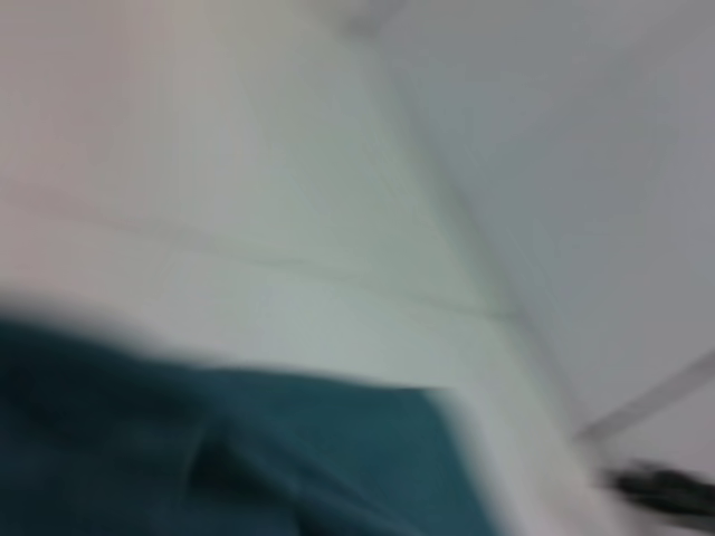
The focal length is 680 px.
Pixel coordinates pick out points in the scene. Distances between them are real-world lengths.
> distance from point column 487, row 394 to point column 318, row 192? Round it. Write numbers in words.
twenty-four centimetres
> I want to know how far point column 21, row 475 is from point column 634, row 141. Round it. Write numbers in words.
seventy-five centimetres
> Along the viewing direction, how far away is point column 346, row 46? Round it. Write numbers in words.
ninety-two centimetres
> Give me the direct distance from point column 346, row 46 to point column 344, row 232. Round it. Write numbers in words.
forty-three centimetres
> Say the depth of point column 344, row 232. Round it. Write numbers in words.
fifty-nine centimetres
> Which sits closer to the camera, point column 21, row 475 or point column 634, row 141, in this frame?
point column 21, row 475
